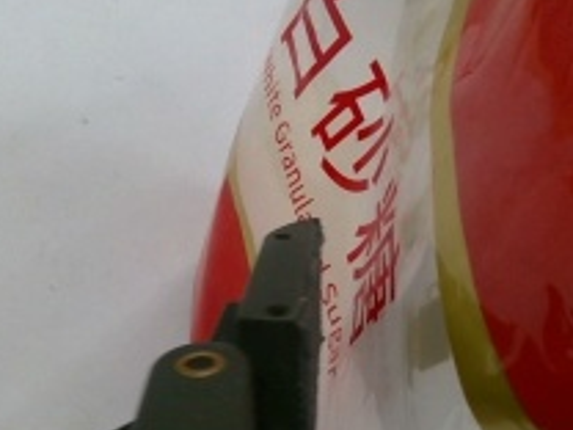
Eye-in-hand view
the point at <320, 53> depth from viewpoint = 11.7 cm
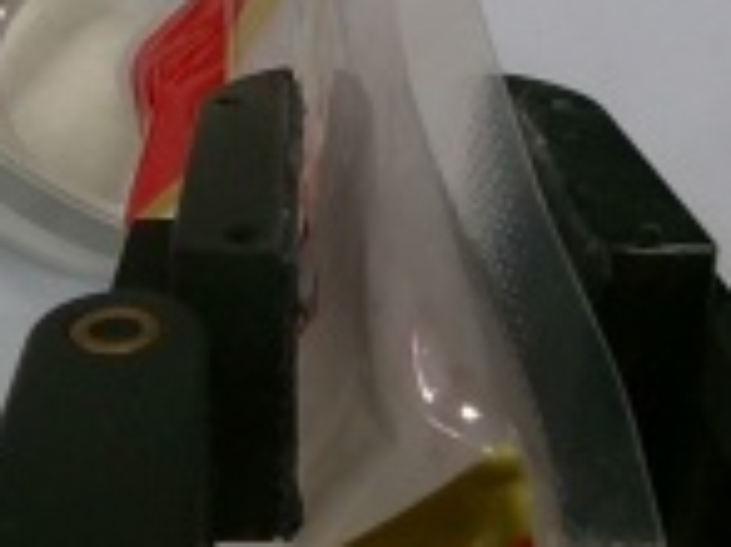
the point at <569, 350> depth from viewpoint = 8.2 cm
